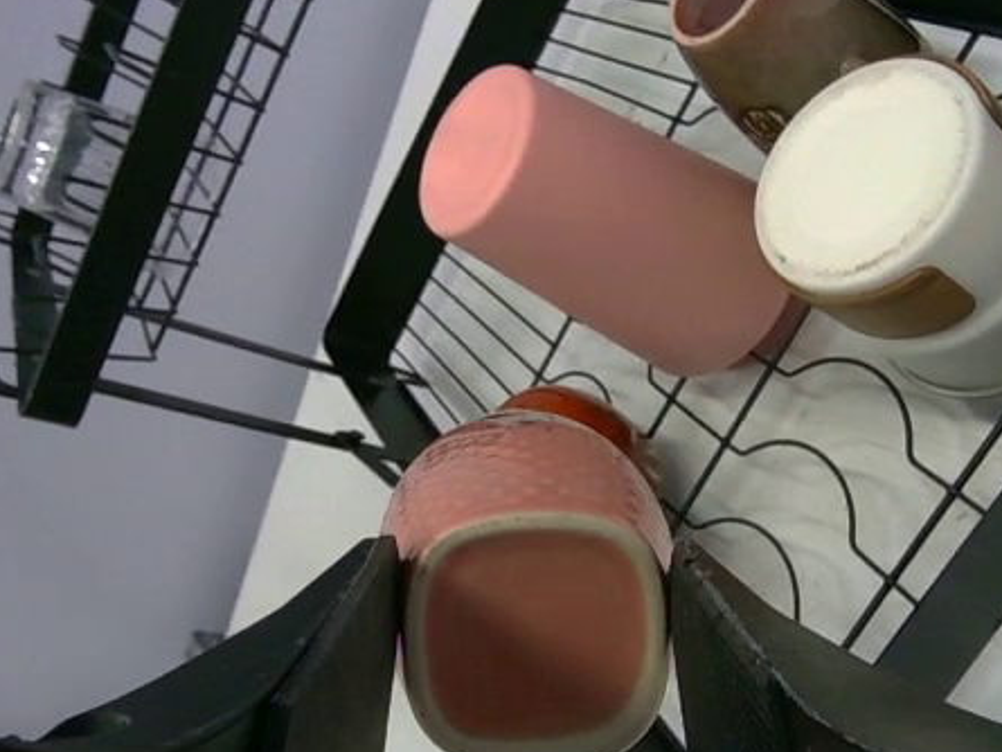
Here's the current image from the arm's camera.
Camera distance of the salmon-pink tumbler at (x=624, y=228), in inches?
11.7 inches
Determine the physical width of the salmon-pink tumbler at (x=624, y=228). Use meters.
0.070 meters
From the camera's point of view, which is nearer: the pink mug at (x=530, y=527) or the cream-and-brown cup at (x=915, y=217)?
the pink mug
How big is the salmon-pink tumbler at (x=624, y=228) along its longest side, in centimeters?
15.3 centimeters
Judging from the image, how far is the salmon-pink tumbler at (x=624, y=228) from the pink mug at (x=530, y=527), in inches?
7.1 inches
